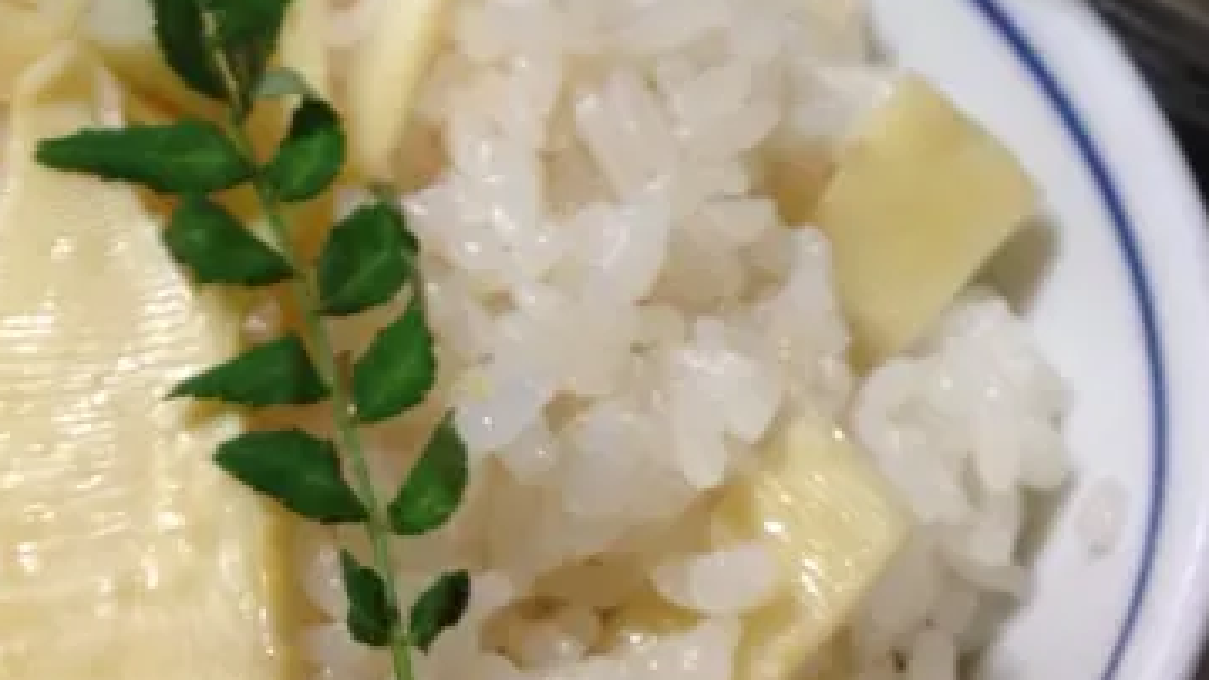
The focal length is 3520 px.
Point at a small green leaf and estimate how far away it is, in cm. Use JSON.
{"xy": [153, 156], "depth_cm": 21.9}
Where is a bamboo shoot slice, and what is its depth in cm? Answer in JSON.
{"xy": [75, 631], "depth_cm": 20.7}
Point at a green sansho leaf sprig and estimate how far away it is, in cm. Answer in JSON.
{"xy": [314, 287], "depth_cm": 21.8}
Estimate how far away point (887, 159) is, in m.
0.234
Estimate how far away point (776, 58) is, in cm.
23.9
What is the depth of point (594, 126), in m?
0.235
